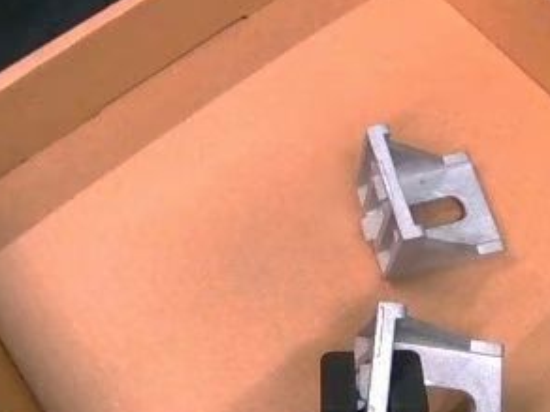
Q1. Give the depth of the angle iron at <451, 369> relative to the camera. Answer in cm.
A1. It's roughly 15.9 cm from the lens.

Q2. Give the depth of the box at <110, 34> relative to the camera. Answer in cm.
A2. It's roughly 23.0 cm from the lens.

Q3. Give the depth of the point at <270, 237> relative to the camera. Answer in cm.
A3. It's roughly 24.1 cm from the lens.

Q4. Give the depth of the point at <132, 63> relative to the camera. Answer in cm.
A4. It's roughly 24.8 cm from the lens.

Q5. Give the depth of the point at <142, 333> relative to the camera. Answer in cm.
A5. It's roughly 23.1 cm from the lens.

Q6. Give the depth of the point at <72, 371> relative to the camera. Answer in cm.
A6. It's roughly 22.7 cm from the lens.

